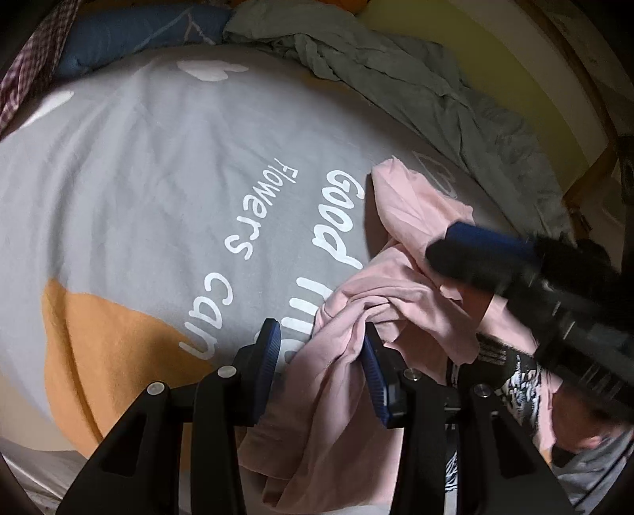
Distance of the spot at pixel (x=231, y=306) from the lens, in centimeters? 10.6 centimeters or so.
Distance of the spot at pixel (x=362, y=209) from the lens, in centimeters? 19.2 centimeters or so.
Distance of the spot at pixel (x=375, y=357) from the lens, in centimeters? 9.0 centimeters or so.
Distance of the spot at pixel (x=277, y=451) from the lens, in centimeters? 8.3 centimeters or so.
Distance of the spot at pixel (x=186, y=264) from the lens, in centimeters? 10.6 centimeters or so.
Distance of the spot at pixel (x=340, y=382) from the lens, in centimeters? 9.9 centimeters or so.
